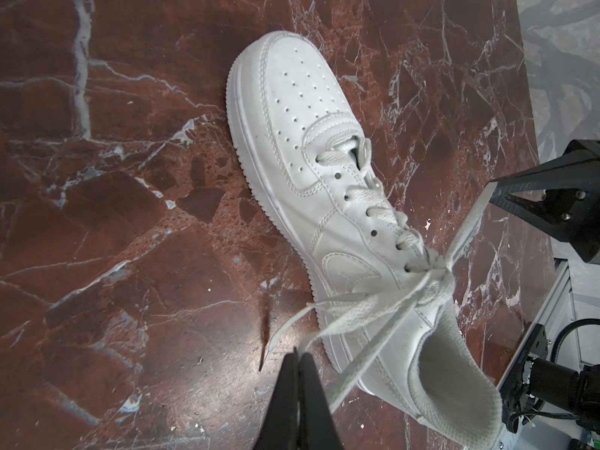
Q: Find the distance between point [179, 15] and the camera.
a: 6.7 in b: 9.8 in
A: a
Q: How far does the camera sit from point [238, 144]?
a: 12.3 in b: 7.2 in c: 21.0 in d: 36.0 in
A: b
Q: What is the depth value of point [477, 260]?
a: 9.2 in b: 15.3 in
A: b
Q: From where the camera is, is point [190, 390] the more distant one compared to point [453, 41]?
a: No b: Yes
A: a
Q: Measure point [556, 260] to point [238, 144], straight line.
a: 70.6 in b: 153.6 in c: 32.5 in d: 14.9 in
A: c
